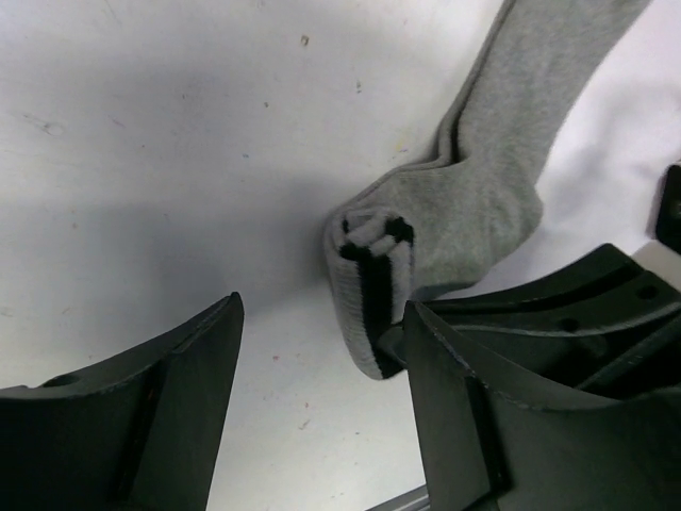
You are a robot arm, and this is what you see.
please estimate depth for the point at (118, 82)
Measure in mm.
107 mm.
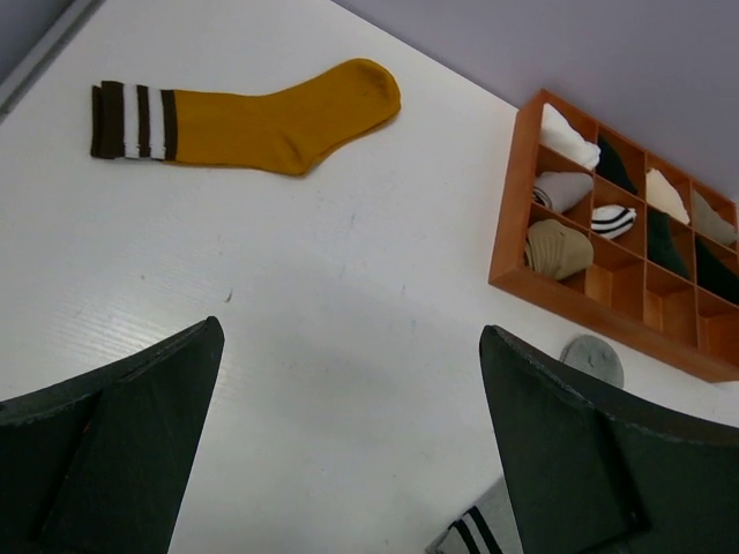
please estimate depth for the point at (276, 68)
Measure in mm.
477 mm.
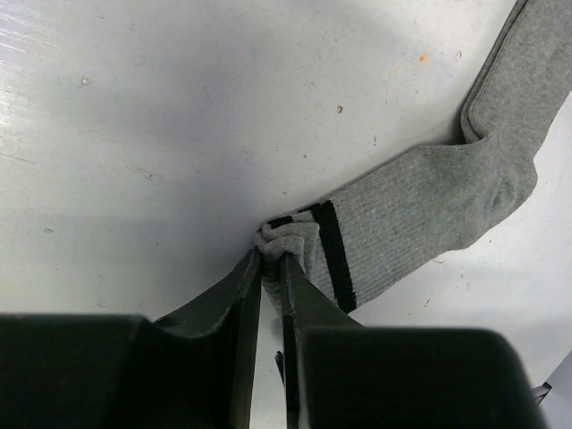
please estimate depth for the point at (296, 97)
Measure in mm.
127 mm.
